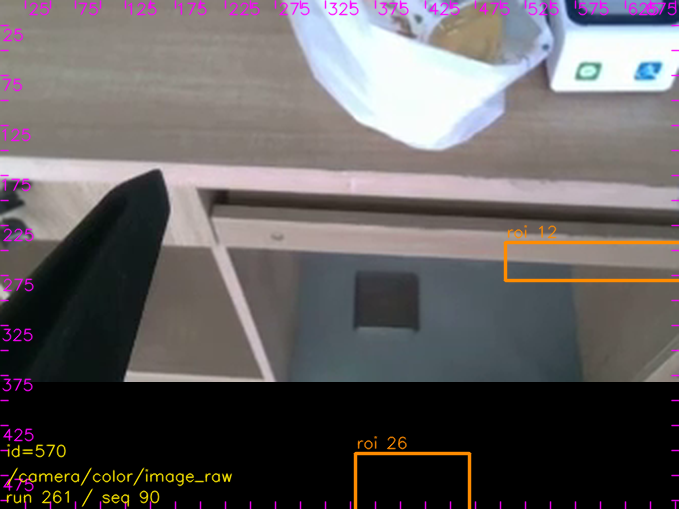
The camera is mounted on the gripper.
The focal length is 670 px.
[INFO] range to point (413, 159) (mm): 477
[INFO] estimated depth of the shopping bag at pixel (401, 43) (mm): 399
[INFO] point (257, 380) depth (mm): 1006
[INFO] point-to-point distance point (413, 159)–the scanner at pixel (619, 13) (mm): 185
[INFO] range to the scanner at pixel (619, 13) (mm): 484
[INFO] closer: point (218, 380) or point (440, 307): point (218, 380)
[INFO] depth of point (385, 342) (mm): 1159
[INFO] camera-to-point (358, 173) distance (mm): 474
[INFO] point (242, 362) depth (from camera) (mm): 1011
